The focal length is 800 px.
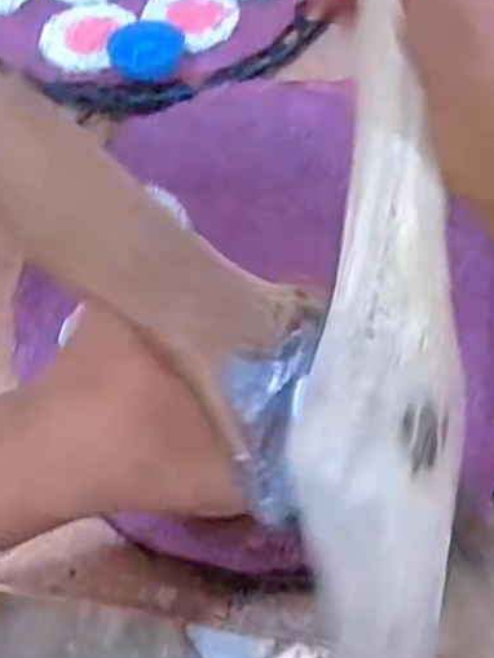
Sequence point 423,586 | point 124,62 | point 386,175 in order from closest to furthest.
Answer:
point 386,175 < point 423,586 < point 124,62

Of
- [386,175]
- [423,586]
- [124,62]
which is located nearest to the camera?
[386,175]

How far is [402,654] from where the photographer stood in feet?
0.768

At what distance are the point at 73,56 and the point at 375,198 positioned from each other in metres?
0.487

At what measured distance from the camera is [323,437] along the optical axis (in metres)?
0.210

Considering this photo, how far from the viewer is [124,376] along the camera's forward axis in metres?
0.248

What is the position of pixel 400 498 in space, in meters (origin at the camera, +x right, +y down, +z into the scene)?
(0.041, 0.045, 0.219)

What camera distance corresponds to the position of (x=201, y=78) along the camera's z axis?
2.027ft

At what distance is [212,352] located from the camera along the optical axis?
0.677 ft

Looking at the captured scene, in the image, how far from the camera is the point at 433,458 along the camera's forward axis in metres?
0.227

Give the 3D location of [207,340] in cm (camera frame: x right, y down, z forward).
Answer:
(-1.0, 0.3, 20.5)

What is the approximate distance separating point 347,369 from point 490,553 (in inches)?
12.28

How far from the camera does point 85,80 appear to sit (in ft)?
1.998

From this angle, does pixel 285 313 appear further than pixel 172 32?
No

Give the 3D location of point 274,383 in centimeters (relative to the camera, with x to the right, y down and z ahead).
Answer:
(0.8, 1.5, 22.2)

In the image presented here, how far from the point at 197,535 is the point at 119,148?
294 mm

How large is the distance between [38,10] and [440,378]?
1.842 feet

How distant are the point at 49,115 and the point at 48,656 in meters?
0.967

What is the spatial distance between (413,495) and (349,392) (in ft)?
0.121

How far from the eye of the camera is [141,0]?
65.0 cm

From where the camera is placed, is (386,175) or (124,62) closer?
(386,175)

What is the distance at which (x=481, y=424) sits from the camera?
0.490 m

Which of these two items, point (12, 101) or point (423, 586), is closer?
point (423, 586)
